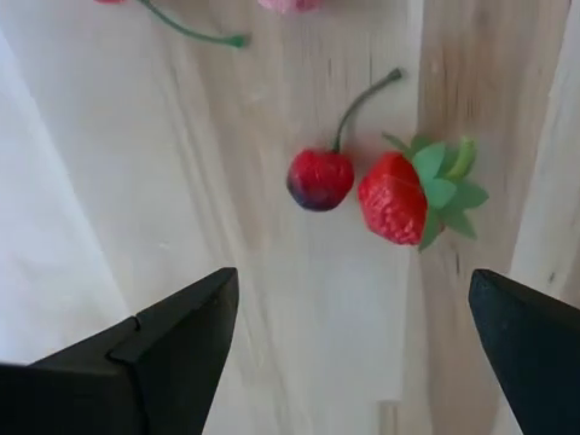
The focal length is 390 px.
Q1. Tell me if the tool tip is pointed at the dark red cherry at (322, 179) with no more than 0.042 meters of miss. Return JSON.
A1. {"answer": true}

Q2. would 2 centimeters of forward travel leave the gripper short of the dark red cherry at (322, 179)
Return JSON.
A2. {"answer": true}

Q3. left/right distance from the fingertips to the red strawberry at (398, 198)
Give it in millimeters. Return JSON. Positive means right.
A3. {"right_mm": 13}

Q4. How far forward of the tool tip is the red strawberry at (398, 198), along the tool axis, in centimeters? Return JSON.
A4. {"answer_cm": 2.7}

